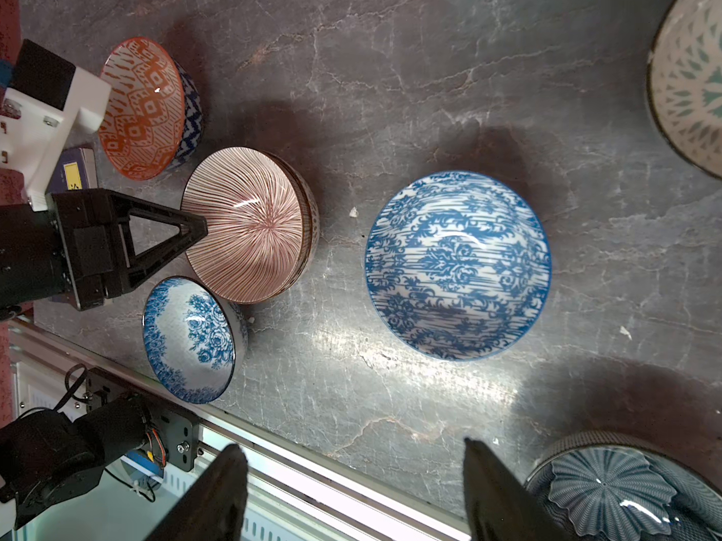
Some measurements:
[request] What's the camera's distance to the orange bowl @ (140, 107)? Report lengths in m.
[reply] 0.352 m.
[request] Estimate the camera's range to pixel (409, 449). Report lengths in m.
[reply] 0.320 m.
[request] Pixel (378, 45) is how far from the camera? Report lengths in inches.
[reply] 11.1 in.
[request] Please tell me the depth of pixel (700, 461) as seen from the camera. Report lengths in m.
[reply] 0.246 m.
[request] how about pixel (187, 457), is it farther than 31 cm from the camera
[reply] Yep.
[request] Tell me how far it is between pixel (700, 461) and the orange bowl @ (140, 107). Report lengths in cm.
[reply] 55.2 cm.
